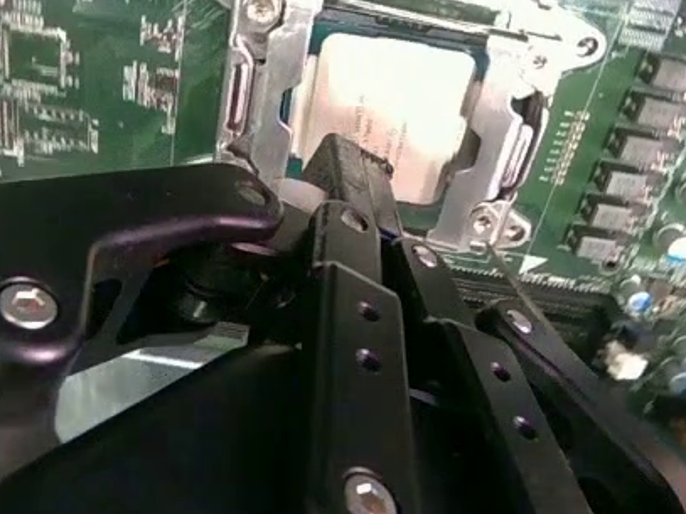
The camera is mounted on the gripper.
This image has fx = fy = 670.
Question: From this vantage point, how far off is the spot at pixel (86, 444)?
Answer: About 6.6 centimetres

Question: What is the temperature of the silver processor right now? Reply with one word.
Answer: Unknown

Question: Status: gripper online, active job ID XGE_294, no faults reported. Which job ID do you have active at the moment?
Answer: The active job ID is XGE_294.

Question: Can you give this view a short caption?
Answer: Black robotic gripper over a green circuit board

Question: which of the spot at pixel (203, 235) and the metal-framed socket at pixel (255, 63) does the camera see from farther away
Answer: The metal-framed socket at pixel (255, 63)

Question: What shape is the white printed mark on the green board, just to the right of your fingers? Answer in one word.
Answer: Triangle

